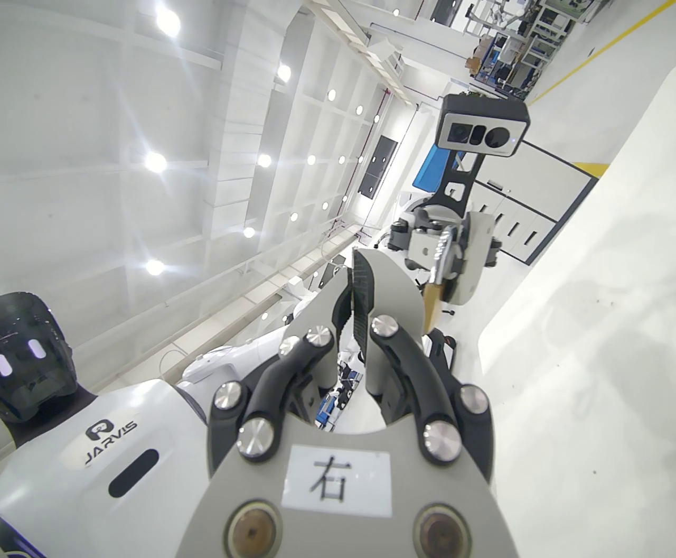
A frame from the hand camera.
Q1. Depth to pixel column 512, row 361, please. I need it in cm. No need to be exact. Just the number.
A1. 43

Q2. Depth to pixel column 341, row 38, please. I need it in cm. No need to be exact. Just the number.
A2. 453

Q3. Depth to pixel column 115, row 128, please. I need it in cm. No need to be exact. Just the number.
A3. 254

